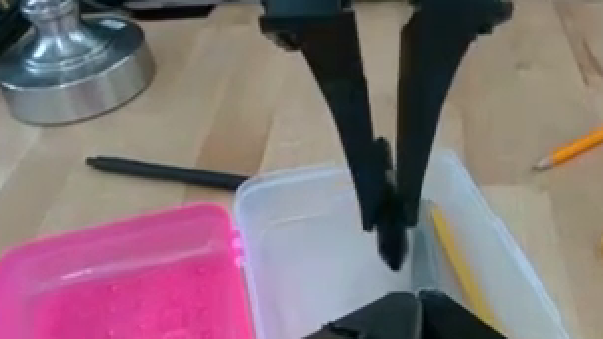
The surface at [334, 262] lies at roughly 15 inches from the camera.
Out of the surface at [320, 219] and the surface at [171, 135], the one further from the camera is the surface at [171, 135].
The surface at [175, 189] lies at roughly 18 inches from the camera.
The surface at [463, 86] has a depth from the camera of 20 inches.
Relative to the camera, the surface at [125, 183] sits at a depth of 18 inches.
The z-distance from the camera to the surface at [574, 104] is 18 inches.
